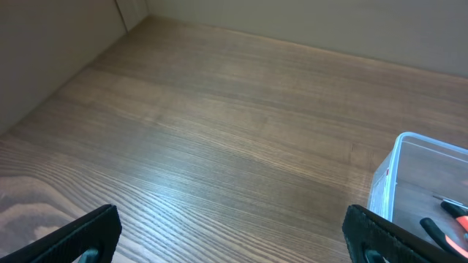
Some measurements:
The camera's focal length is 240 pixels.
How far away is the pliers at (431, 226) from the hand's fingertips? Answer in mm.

368 mm

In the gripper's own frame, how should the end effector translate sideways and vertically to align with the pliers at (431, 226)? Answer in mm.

right 271 mm, then down 187 mm

